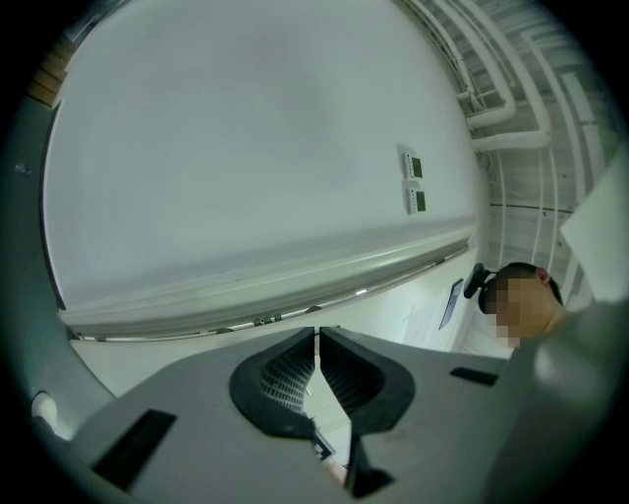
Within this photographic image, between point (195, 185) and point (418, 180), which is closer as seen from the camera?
point (195, 185)

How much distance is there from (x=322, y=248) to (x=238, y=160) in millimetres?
254

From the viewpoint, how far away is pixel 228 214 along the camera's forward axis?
257 mm

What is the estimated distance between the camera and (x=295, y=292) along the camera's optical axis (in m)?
0.314

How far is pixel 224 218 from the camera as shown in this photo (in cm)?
25.6

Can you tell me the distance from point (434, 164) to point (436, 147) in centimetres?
8.5

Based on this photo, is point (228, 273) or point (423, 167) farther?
point (423, 167)

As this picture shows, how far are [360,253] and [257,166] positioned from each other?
0.967ft

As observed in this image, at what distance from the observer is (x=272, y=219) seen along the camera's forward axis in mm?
286

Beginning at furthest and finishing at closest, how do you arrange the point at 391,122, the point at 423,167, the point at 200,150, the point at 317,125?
the point at 423,167, the point at 391,122, the point at 317,125, the point at 200,150

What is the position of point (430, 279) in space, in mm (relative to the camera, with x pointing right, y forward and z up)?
(383, 439, -99)

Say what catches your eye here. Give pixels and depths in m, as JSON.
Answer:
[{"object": "switch panel", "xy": [414, 167], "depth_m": 0.373}]

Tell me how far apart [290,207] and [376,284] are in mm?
285

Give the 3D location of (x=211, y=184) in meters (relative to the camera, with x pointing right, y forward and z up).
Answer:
(-0.212, 0.236, 0.129)

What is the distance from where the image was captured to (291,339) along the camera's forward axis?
0.269 feet

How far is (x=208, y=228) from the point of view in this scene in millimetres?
250

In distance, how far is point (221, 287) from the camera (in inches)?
10.30

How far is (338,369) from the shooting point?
0.077 m
